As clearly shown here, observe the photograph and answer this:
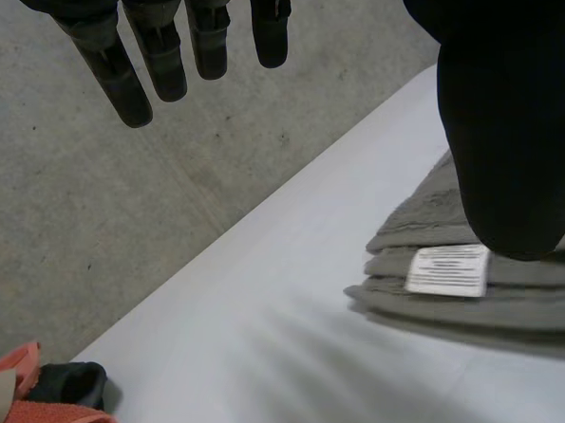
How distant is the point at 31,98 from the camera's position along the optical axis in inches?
21.92

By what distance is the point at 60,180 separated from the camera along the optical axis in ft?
1.895

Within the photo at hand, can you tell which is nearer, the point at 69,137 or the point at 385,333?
the point at 385,333

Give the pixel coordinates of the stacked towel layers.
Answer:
[472, 302]

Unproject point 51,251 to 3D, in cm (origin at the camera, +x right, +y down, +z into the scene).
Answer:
(-35.8, 6.3, 57.5)

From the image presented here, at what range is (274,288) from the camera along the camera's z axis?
38.9cm

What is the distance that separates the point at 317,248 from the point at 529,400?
0.255 m

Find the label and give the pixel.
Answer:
[445,269]

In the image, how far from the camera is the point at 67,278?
587 mm

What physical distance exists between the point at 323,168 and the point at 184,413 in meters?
0.475

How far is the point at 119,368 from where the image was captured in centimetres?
44.7

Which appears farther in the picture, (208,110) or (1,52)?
(208,110)

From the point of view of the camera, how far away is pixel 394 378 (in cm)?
21.5

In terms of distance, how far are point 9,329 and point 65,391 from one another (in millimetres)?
303

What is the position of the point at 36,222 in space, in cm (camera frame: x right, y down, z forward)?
(-37.5, 1.7, 56.5)

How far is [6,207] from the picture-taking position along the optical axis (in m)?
0.547

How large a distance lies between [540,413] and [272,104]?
2.177 feet

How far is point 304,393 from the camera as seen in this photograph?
0.247 metres

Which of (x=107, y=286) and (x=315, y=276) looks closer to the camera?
(x=315, y=276)
